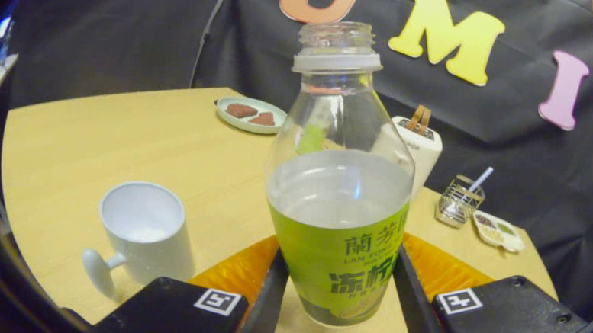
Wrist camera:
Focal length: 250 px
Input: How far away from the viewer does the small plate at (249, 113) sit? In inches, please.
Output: 26 in.
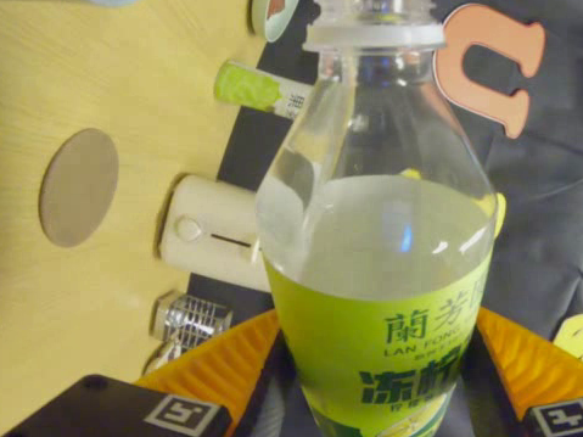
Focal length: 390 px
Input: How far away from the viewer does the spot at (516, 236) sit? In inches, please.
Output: 32 in.
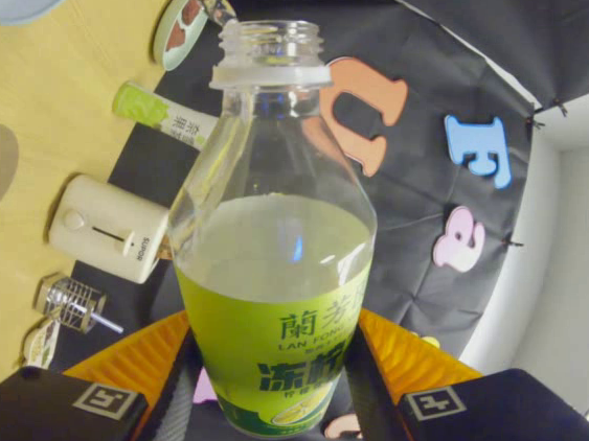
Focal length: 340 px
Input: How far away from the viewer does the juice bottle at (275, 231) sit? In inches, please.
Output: 3 in.
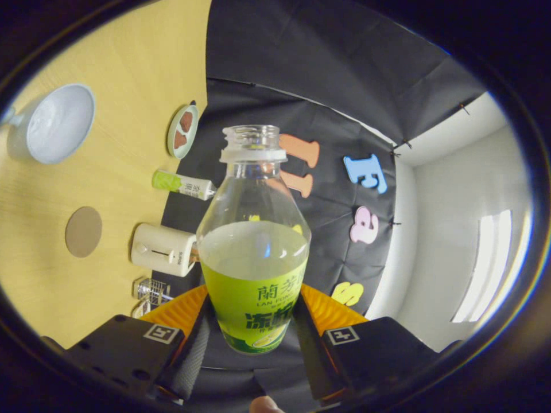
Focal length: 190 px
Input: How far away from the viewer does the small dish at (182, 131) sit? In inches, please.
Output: 22 in.
